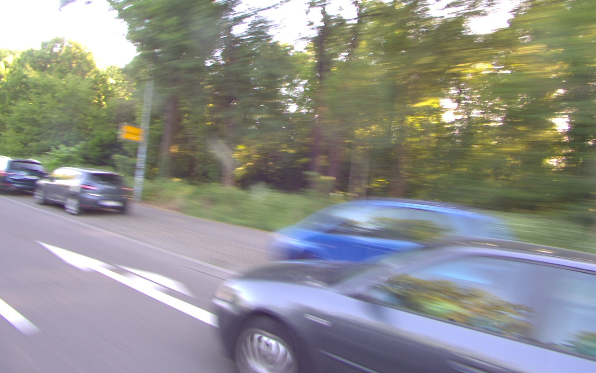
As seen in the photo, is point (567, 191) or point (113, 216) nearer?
point (567, 191)

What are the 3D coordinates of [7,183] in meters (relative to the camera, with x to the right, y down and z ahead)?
(-11.27, -0.11, 12.40)

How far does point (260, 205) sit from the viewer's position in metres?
11.5

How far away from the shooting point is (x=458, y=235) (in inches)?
175

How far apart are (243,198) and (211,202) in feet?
7.77

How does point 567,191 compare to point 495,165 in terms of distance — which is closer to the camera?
point 567,191

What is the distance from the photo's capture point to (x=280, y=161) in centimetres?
2275

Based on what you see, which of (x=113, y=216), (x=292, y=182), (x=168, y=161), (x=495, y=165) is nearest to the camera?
(x=113, y=216)

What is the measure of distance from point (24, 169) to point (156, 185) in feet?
20.3

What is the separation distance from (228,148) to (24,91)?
2909 cm

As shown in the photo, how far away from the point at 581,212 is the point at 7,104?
4304 centimetres

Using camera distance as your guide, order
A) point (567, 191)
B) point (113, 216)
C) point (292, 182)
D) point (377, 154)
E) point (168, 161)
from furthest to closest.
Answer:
point (292, 182) → point (168, 161) → point (377, 154) → point (113, 216) → point (567, 191)

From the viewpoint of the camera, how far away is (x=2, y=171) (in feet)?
40.7

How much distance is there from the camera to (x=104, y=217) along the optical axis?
1035 centimetres

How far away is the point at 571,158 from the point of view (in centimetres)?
1041

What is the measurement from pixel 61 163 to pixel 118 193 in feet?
41.1

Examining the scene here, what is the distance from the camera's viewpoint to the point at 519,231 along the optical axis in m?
7.44

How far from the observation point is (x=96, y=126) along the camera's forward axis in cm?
3012

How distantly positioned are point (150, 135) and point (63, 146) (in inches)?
409

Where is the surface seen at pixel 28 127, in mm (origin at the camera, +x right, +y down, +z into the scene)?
(-21468, -4473, 25488)

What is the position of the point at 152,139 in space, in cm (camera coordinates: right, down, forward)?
(-874, -269, 1926)

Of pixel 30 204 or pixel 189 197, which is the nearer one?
pixel 30 204

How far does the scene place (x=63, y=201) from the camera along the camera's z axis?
10190mm
